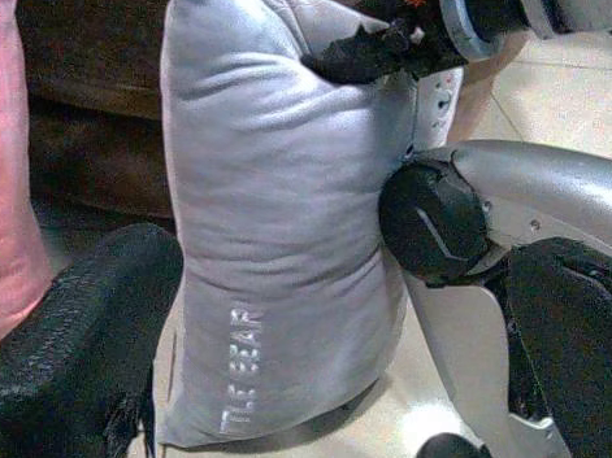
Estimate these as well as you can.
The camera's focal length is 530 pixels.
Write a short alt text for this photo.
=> A robot gripper holds a soft grey pillow above a pale tiled floor.
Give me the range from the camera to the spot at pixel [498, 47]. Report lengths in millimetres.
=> about 307 millimeters
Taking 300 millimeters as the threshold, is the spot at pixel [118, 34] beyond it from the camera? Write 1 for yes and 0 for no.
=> 1
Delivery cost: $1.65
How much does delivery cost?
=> Delivery costs $1.65.
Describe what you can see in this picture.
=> A silvery-grey cushion with raised lettering is gripped by a black robotic claw, with silver and black robot parts on the right, something pink at the left edge and a pale tiled floor.
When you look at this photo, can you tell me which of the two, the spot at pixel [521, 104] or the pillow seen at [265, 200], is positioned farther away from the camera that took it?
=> the spot at pixel [521, 104]
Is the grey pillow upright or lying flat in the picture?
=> Upright
